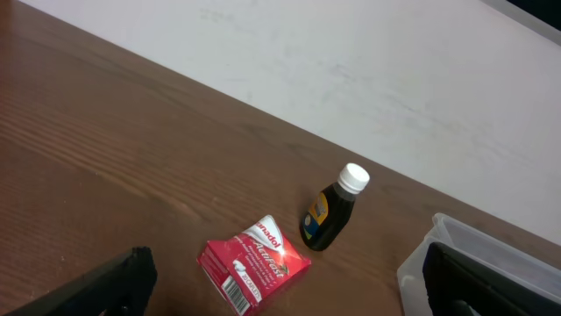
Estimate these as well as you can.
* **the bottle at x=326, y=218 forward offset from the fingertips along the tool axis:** 19 cm
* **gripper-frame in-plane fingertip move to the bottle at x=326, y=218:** 5 cm to the right and 13 cm down
